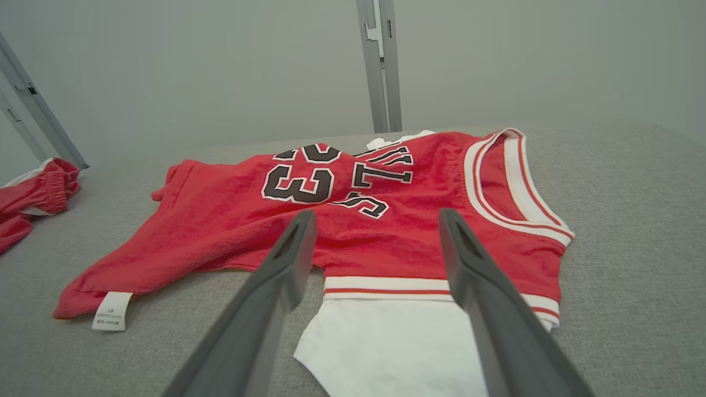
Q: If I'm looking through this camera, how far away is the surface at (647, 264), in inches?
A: Looks like 8.5 inches.
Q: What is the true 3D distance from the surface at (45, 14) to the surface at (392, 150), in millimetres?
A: That's roughly 1042 millimetres.
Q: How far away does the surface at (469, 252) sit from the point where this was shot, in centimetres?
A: The depth is 8.7 centimetres.
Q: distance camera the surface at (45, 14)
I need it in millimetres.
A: It's about 769 millimetres away.
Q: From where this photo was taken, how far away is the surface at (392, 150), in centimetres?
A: About 32.3 centimetres from the camera.
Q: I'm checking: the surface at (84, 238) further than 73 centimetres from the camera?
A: no
